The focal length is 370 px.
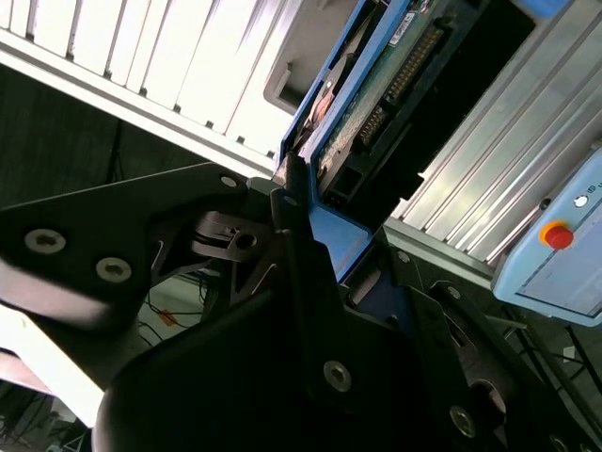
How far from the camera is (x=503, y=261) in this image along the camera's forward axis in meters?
0.512

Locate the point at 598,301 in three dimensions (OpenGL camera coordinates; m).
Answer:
(0.454, -0.118, -0.559)

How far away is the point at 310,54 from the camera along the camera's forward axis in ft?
1.277

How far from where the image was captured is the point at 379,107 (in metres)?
0.121

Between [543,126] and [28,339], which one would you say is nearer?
[28,339]

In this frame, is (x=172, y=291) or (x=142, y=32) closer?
(x=142, y=32)

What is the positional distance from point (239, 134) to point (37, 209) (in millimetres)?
383

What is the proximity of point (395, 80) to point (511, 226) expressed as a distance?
0.484m

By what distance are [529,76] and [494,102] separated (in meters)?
0.043

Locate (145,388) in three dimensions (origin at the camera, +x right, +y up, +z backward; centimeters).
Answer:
(-2.3, -2.5, -5.5)

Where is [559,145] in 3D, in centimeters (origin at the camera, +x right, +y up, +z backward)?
(32.2, 9.7, -45.7)

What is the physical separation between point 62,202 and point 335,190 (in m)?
0.084

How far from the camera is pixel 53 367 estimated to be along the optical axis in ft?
0.227

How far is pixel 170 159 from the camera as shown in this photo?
4.244 ft

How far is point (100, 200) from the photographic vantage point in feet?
0.274

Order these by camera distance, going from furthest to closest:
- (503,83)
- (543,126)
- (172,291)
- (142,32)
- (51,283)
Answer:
(172,291) > (543,126) > (503,83) > (142,32) > (51,283)

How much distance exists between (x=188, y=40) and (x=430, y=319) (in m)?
0.395

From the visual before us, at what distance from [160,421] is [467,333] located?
8.8 cm

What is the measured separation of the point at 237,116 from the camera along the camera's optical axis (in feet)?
1.416

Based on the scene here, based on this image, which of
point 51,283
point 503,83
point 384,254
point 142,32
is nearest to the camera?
point 51,283

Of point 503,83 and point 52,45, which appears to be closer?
point 52,45

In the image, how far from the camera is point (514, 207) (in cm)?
50.3

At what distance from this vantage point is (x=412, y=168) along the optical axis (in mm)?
126
